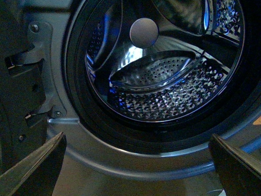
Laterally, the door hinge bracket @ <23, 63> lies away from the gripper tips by one hundred thirty-six millimetres to the left.
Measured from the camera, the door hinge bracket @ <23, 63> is two hundred thirty-two millimetres away.
